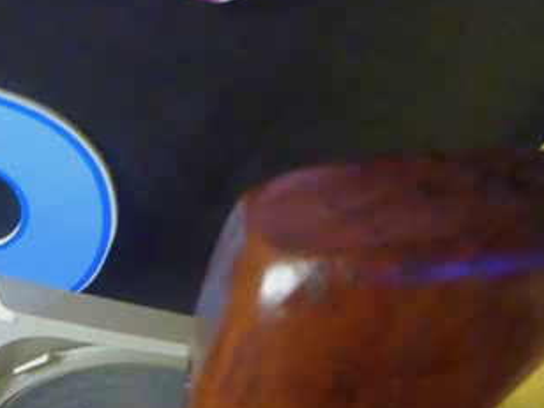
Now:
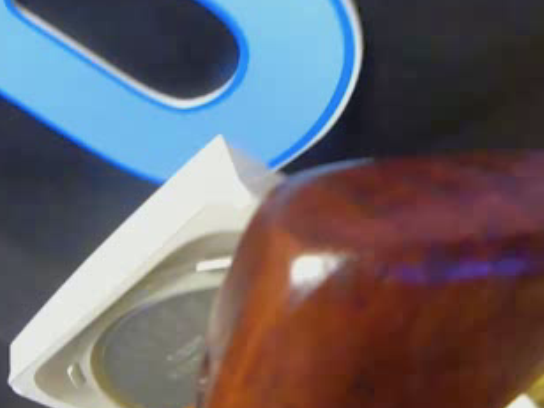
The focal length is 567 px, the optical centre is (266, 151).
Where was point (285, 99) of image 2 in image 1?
[69, 218]
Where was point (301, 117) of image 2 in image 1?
[89, 231]
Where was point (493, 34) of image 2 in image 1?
[196, 109]
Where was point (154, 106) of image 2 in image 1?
out of view
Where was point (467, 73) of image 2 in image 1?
[196, 146]
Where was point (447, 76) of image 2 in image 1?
[182, 154]
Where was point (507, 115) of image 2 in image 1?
[257, 166]
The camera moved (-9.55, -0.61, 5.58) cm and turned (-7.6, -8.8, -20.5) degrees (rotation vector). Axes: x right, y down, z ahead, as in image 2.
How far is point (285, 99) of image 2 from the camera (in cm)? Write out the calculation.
Same point in image 1: (69, 218)
Lens distortion: too large to triangulate
Depth ≈ 36.0 cm
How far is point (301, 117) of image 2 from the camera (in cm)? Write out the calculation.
Same point in image 1: (89, 231)
Lens distortion: too large to triangulate
Depth ≈ 36.9 cm
